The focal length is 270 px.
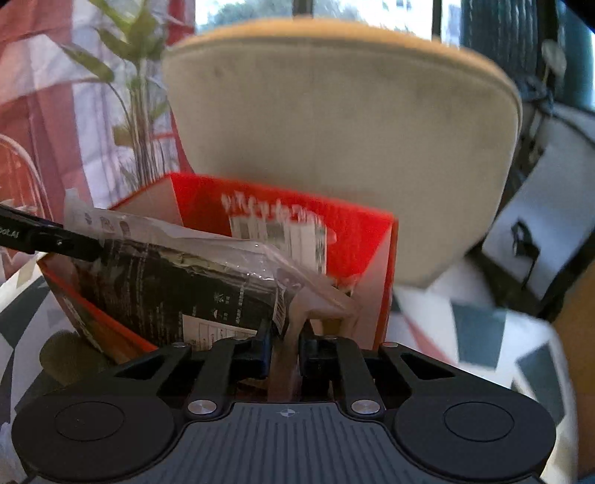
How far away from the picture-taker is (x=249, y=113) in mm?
255

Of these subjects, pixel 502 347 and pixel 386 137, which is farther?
pixel 502 347

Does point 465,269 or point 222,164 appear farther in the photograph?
point 465,269

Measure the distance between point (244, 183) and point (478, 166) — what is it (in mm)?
264

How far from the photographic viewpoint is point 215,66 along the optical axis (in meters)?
0.218

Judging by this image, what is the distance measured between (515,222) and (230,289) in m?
0.945

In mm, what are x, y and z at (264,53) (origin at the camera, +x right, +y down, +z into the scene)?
(-17, -179, 192)

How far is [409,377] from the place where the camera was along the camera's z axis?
0.215 feet

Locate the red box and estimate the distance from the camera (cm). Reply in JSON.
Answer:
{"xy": [353, 238], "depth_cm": 30.2}

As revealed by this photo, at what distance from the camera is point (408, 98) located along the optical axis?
0.609 feet

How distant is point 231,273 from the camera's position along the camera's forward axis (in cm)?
15.2

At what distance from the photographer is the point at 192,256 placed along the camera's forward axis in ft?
0.547

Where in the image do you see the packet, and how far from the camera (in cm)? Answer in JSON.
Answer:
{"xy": [167, 283], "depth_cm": 17.4}

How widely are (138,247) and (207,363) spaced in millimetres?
139

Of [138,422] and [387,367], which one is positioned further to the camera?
[387,367]

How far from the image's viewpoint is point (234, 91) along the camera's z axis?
0.238 metres

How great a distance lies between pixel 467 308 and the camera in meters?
0.345

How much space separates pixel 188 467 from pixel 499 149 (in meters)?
0.309

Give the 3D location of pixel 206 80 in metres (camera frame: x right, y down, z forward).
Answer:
(-0.081, -0.187, 0.238)
